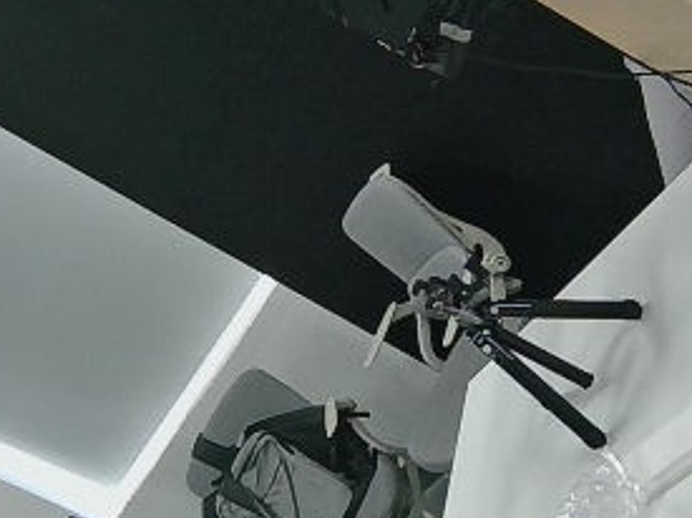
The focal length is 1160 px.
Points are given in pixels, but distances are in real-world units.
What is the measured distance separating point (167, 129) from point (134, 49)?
0.240 metres

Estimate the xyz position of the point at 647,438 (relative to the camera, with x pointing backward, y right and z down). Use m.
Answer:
(-1.292, 0.340, 0.203)

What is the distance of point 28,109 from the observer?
3209 millimetres

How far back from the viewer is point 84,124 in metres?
3.191

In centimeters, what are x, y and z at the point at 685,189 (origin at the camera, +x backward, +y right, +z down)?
(-151.6, 44.9, -9.2)

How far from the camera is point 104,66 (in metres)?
3.049

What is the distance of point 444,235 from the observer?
9.085ft

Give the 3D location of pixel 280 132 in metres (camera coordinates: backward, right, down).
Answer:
(-3.037, -0.169, -0.330)

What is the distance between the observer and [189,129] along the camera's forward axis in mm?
3105

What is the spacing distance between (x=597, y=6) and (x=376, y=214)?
5.198 ft

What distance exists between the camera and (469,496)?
168.5cm

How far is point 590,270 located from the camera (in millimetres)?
1690

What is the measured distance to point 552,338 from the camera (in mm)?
1691

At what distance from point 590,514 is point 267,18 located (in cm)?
181.0

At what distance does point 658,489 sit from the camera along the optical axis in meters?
1.224

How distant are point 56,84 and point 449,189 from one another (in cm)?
107.5
